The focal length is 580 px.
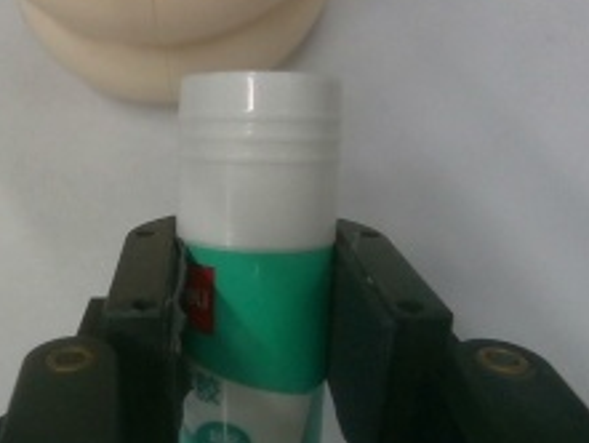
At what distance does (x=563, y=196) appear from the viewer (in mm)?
190

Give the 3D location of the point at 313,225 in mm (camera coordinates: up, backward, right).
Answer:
(-1, -77, 2)

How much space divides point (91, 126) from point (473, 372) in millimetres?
151

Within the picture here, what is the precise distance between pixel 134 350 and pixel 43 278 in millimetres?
115

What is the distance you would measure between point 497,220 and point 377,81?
0.06m

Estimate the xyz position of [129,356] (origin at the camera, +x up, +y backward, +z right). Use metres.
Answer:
(-0.016, -0.067, -0.020)

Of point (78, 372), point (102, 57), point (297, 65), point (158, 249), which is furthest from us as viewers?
point (297, 65)

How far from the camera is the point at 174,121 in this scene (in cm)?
18.7

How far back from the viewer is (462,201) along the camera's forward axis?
0.19 m

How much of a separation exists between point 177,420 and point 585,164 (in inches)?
6.47

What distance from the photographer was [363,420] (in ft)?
0.25

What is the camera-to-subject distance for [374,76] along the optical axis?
0.649 feet

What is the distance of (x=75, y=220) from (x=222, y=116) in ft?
0.39

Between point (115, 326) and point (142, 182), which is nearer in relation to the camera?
point (115, 326)

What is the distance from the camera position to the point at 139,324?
0.07 metres

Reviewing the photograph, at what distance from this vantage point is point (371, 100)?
195 millimetres

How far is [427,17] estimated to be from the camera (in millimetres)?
206

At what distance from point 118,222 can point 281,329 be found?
11.3 cm

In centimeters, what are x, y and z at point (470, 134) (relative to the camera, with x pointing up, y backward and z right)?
(2.7, -19.4, 5.4)

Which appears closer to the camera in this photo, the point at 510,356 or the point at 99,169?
the point at 510,356

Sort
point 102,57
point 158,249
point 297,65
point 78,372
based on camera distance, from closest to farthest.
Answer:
point 78,372, point 158,249, point 102,57, point 297,65

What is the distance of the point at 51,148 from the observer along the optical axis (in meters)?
0.18

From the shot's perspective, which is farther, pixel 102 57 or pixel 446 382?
pixel 102 57
